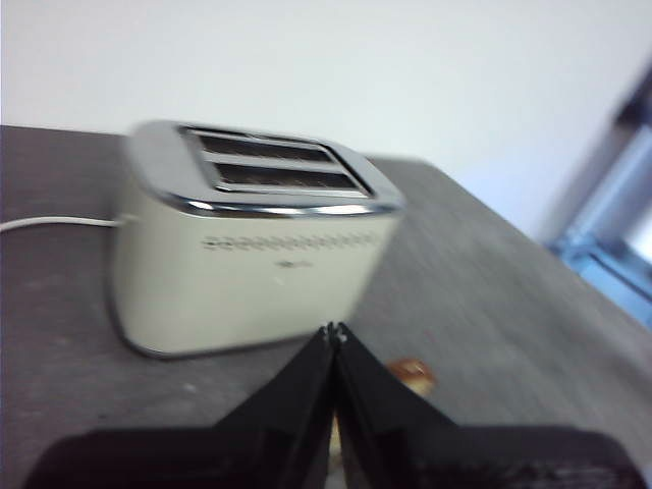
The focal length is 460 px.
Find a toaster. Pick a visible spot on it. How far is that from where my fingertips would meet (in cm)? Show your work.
Where the fingertips would meet: at (333, 338), depth ≈ 13.3 cm
Toaster: at (255, 234), depth ≈ 36.6 cm
Ahead = object depth - fingertip depth = 36.6 - 13.3 = 23.3 cm
Right of the fingertips ≈ -6.2 cm
Down from the fingertips ≈ -3.5 cm
Straight-line distance = √(ahead² + right² + down²) = √(23.3² + (-6.2)² + (-3.5)²) = 24.4 cm
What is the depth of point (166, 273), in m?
0.36
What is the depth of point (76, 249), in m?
0.51
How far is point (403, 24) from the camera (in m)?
0.89
